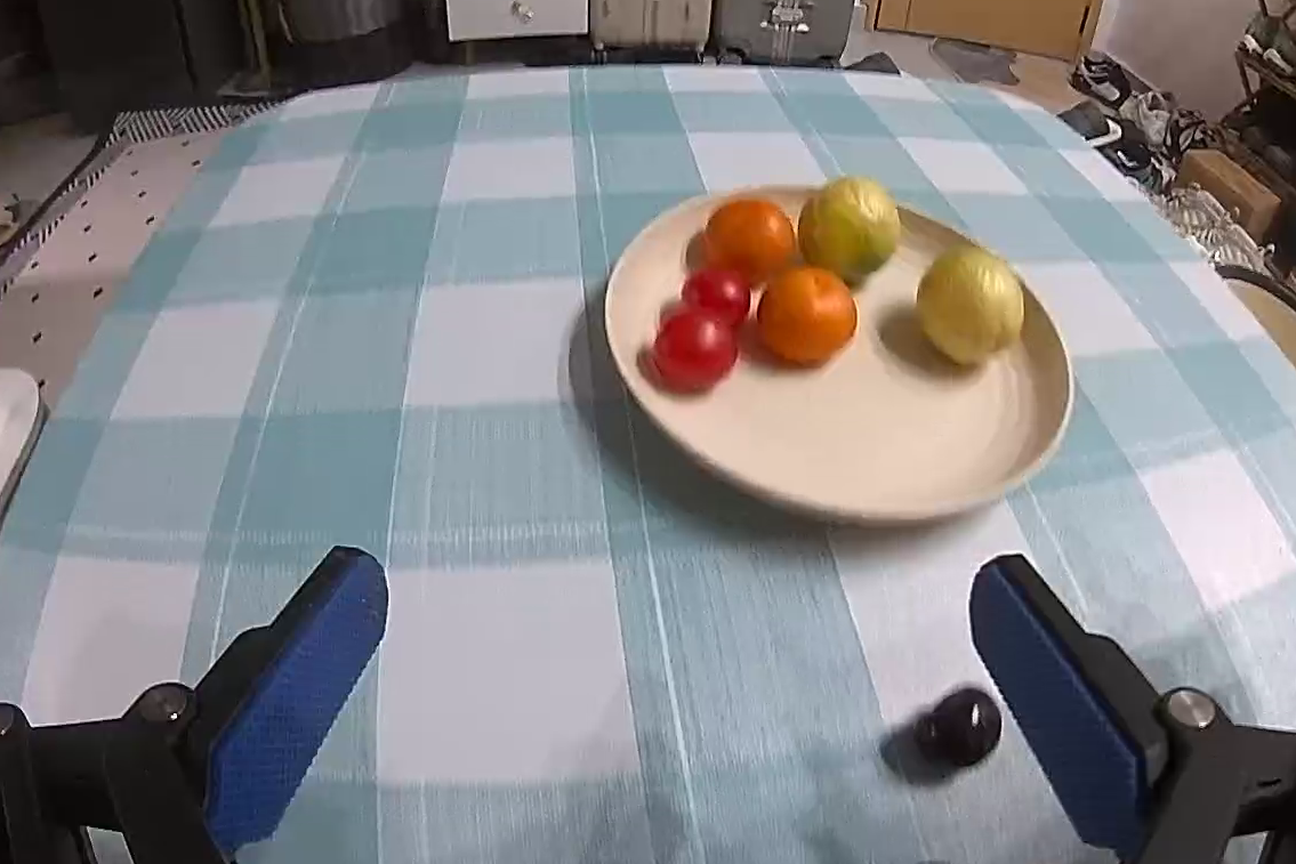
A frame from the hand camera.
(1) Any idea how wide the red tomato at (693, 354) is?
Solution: It's about 3.5 cm across.
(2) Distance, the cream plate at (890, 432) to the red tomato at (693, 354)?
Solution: ~9.1 cm
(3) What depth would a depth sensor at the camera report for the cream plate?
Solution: That's 29.1 cm.
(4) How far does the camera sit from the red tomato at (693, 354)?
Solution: The depth is 28.4 cm.
